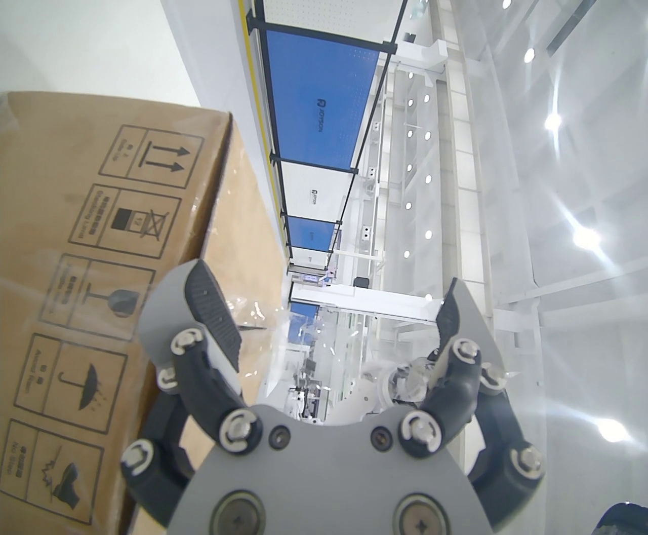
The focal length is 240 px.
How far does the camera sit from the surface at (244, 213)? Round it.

0.19 m.

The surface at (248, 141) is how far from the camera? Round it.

2.25 m.

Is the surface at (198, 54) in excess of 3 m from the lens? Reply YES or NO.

NO.

